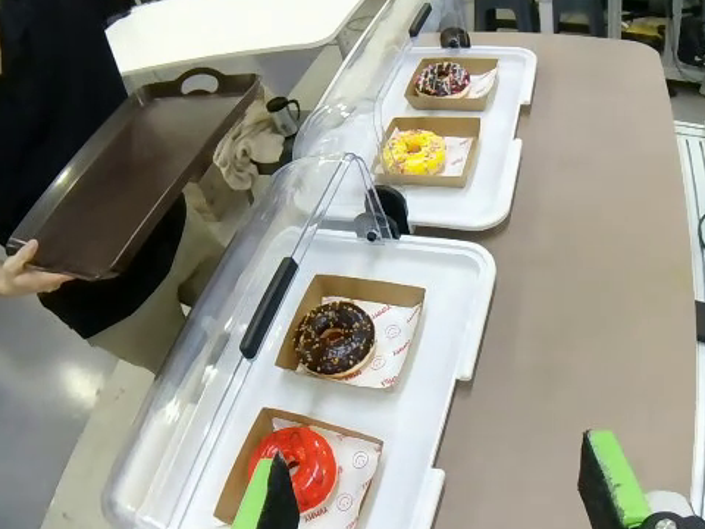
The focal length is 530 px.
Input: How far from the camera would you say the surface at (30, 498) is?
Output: roughly 1.51 metres
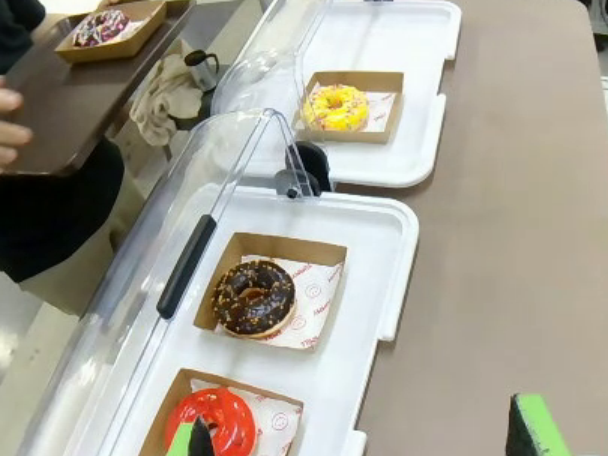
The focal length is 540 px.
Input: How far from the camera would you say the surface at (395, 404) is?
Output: roughly 0.51 metres
